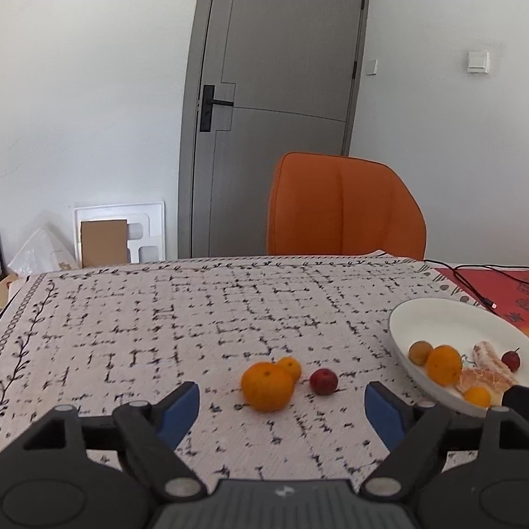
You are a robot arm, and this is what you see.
If a scanner moves across this frame left to right, which of the small yellow-brown round fruit at [423, 348] or the small orange fruit at [268, 386] gets scanned earlier?
Answer:
The small orange fruit.
In the picture, if the small orange fruit at [268, 386] slid a little to the left, would the sideways gap between the small orange fruit at [268, 386] and the small yellow-brown round fruit at [423, 348] widen?
Answer:
Yes.
If one arm comes in from the left edge of the photo and another from the right, which arm is nearer to the patterned cloth at [97, 340], left or right?
Answer:
Left.
